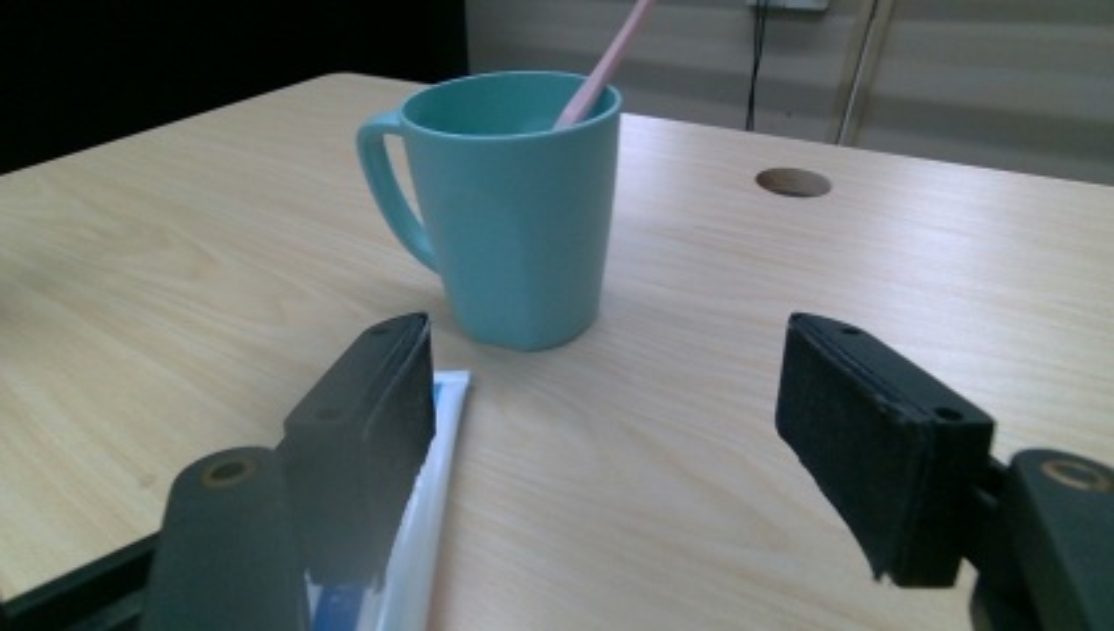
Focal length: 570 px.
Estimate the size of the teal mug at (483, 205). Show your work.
Real span ≈ 11.8 cm
Endpoints: (473, 337), (493, 75)
Span in the image = √((493 - 473)² + (337 - 75)²) = 263 px
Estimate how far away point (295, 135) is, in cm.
49.6
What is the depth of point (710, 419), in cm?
22.1
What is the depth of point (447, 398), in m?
0.225
